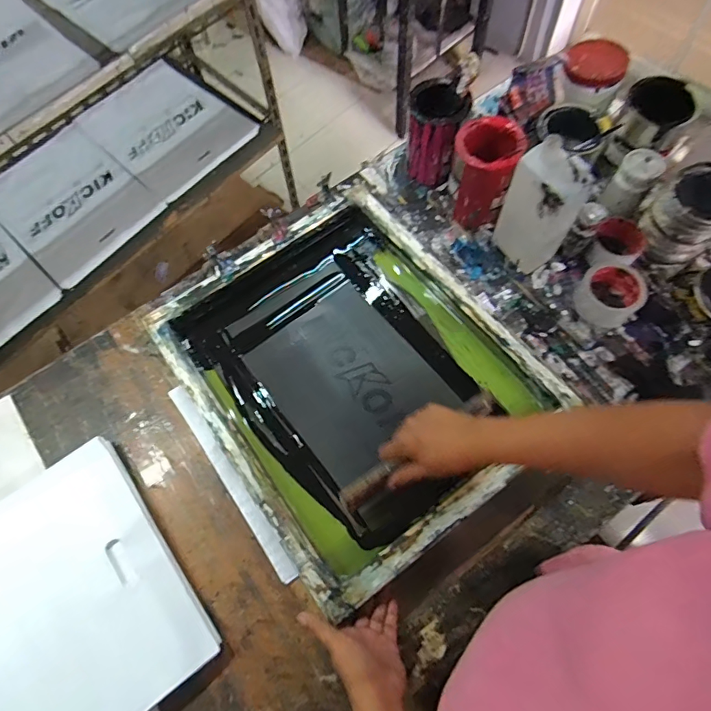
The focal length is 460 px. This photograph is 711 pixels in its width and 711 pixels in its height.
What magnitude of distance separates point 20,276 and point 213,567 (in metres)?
1.191

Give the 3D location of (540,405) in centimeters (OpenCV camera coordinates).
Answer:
(28.4, 7.6, 71.1)

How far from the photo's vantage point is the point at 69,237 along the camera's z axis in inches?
55.77

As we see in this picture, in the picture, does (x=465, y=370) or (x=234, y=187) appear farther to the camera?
(x=234, y=187)

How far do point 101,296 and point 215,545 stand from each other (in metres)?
1.470

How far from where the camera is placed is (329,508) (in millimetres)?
677

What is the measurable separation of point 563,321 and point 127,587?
781 mm

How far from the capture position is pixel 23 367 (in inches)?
64.94

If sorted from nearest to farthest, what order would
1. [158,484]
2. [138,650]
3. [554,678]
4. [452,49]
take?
[554,678], [138,650], [158,484], [452,49]

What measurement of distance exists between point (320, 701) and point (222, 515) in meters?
0.282

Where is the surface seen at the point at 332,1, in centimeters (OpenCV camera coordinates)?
(-10.3, -157.4, 206.8)

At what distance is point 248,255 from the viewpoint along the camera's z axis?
32.58 inches

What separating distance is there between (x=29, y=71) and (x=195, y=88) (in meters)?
0.606

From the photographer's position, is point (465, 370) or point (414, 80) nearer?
point (465, 370)

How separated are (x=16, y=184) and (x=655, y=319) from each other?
1.860 meters

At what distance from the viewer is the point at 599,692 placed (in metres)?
0.265

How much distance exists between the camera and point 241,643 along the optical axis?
2.108 ft

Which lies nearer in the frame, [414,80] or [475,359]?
[475,359]

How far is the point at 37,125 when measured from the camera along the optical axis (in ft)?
3.366

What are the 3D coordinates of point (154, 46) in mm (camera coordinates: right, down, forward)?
(-474, -728, 1093)

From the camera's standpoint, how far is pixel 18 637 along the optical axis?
62.9cm

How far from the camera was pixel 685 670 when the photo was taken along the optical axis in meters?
0.227

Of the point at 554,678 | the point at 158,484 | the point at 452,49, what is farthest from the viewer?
the point at 452,49
